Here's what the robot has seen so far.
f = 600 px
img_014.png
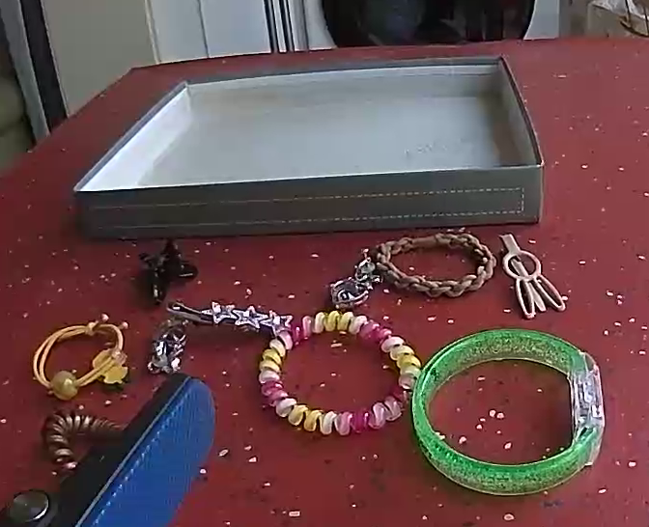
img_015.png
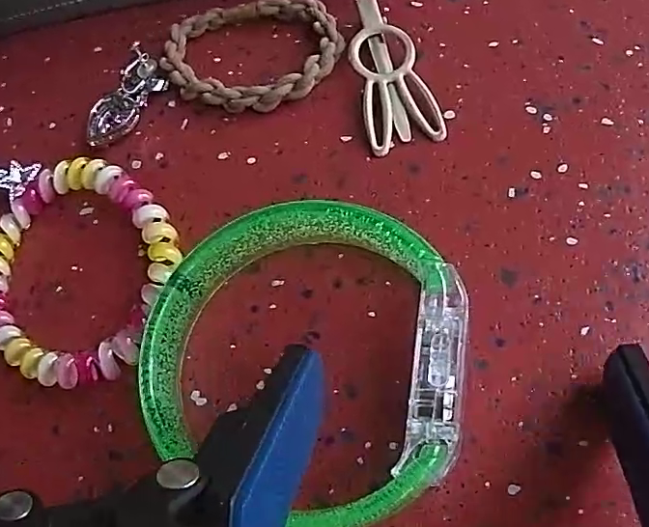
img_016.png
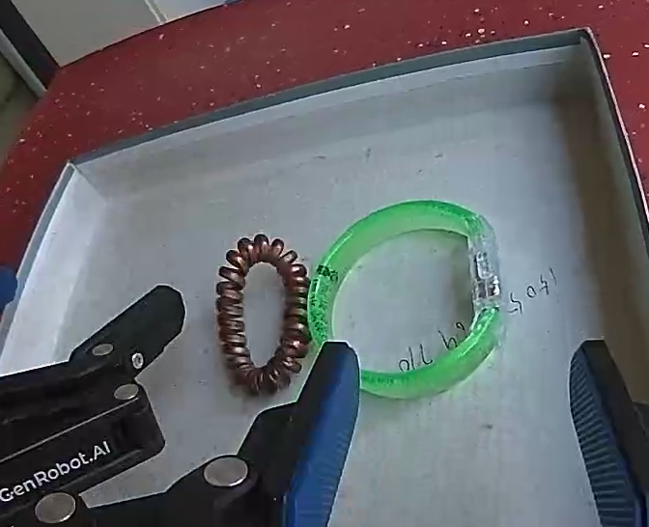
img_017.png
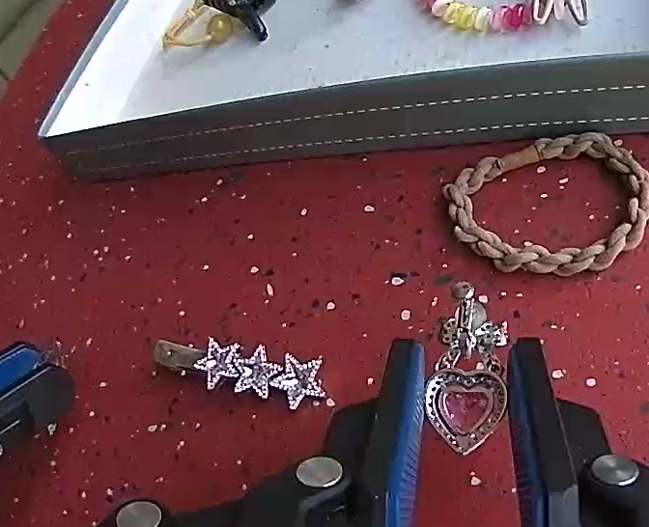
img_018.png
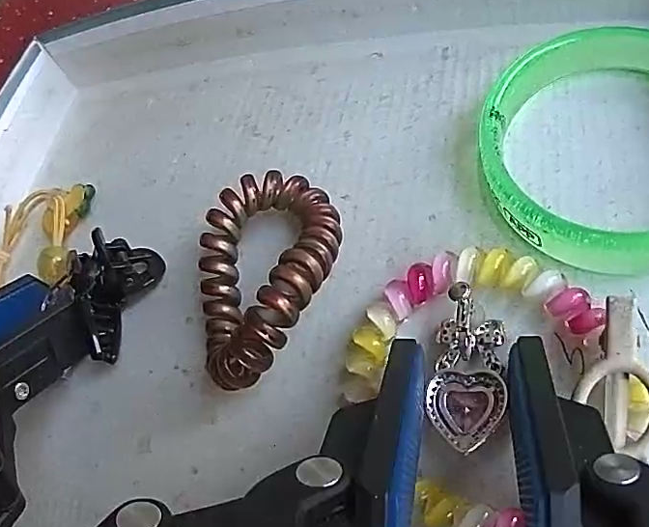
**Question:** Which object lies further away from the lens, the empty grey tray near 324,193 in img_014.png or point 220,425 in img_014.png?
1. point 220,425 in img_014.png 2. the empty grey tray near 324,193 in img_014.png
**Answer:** 2. the empty grey tray near 324,193 in img_014.png

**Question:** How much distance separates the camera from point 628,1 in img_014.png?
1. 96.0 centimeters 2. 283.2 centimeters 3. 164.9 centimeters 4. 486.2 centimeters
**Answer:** 1. 96.0 centimeters

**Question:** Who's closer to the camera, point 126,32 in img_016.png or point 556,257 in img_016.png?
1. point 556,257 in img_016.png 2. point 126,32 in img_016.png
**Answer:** 1. point 556,257 in img_016.png

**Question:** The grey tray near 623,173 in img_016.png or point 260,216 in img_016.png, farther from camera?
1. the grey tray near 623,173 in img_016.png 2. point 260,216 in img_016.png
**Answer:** 2. point 260,216 in img_016.png

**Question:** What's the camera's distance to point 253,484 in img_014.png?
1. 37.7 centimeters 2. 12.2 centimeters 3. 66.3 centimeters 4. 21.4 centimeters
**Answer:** 4. 21.4 centimeters

